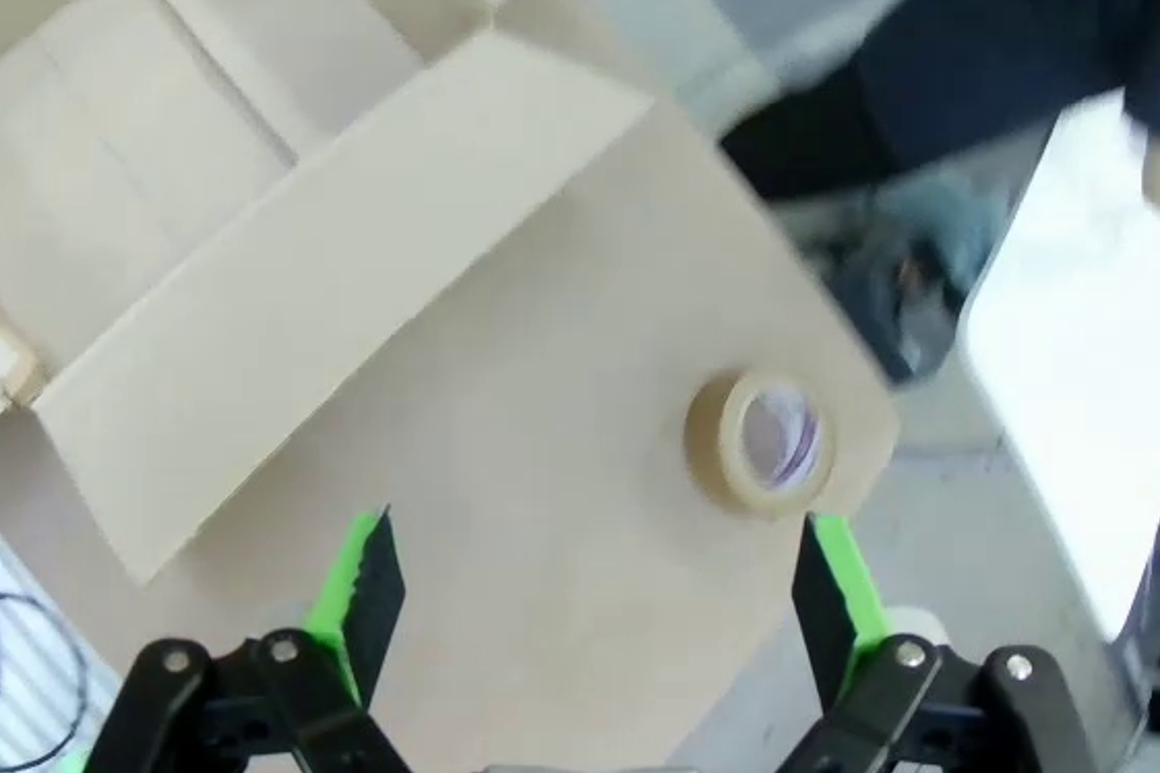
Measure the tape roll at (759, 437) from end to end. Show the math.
Actual size ≈ 10.3 cm
Endpoints: (759, 373), (759, 513)
Apparent size = 513 - 373 = 140 px
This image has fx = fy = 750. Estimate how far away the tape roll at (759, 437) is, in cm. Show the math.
Distance = focal length * actual size / apparent size = 750 * 10.3 / 140 = 55.2 cm
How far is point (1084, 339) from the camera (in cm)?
75.7
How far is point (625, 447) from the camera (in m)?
0.537
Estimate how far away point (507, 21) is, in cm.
55.4
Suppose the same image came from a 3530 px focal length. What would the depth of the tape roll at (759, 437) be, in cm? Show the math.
Distance = focal length * actual size / apparent size = 3530 * 10.3 / 140 = 259.7 cm
